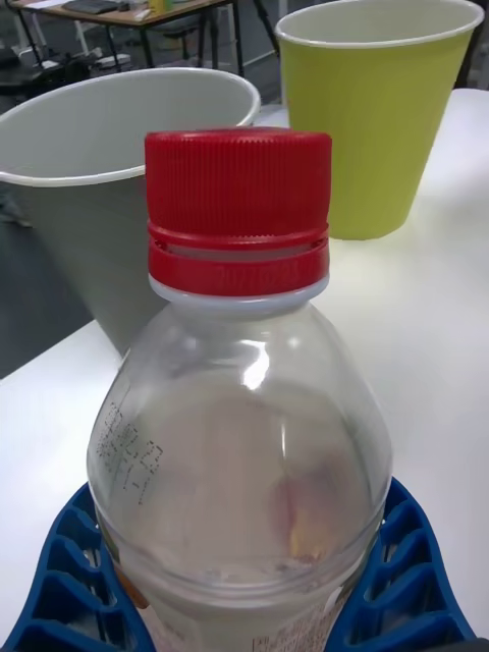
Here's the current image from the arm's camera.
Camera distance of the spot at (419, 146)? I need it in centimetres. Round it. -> 45
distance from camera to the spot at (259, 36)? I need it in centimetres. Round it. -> 289
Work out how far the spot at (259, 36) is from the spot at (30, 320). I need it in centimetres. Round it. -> 265
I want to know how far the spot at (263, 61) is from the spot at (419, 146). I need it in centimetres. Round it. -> 307
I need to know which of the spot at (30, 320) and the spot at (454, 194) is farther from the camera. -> spot at (30, 320)
